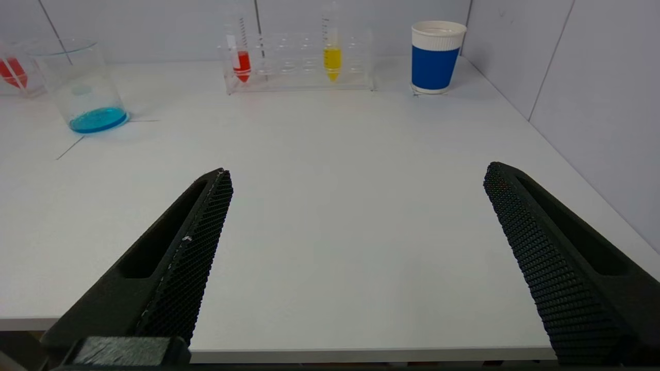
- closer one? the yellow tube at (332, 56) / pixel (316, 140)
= pixel (316, 140)
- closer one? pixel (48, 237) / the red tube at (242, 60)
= pixel (48, 237)
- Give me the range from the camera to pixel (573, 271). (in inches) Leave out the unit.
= 3.1
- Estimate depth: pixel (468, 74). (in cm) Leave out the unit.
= 58.1
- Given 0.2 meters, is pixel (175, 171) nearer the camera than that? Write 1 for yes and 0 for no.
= 0
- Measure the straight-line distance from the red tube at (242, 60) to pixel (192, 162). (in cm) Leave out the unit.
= 21.7
